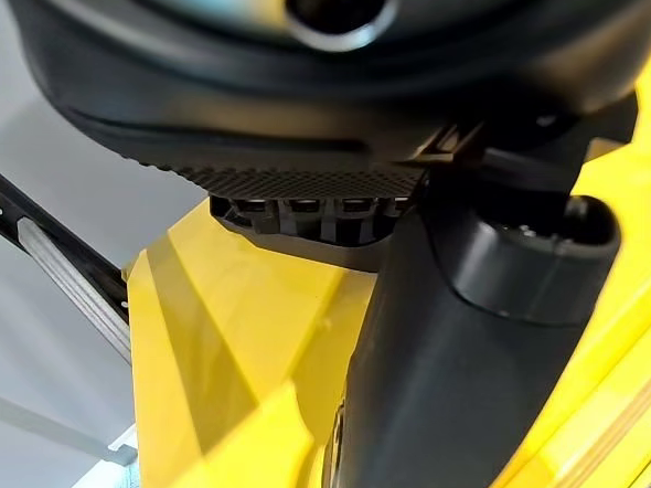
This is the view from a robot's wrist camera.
- For this image, determine the depth of pixel (409, 424). I need it in meters. Number only.
= 0.062
- Now find how far pixel (166, 108) is from pixel (479, 449). I need it in meters. Number only.
= 0.082
- How far away does pixel (479, 449) sit from the point where this was shot? I need it in meters. Number only.
= 0.062
- Not the pixel distance, the real one: how far is pixel (168, 11) from pixel (194, 167)? I need it in meters. Number only.
= 0.031
- What's the depth to pixel (379, 479)? I need it in meters. Number only.
= 0.071
- Estimate the distance from the camera to pixel (166, 108). I need it in meters. Number only.
= 0.053
- distance camera pixel (168, 11)
I need it in meters. Number only.
= 0.043
